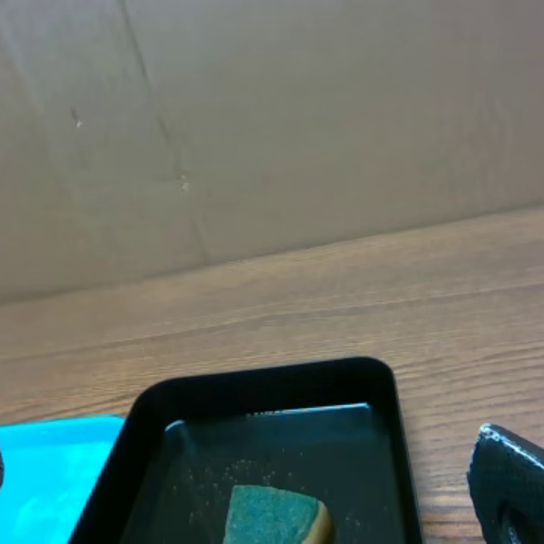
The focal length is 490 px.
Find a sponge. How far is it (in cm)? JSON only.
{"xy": [275, 516], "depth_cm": 25.9}
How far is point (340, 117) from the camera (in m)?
0.55
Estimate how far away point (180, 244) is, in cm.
65.7
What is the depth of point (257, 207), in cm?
61.5
